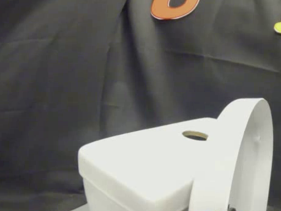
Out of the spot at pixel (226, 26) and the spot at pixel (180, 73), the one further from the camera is the spot at pixel (180, 73).
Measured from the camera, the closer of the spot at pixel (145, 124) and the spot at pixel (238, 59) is the spot at pixel (238, 59).
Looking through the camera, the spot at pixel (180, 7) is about 1006mm away.
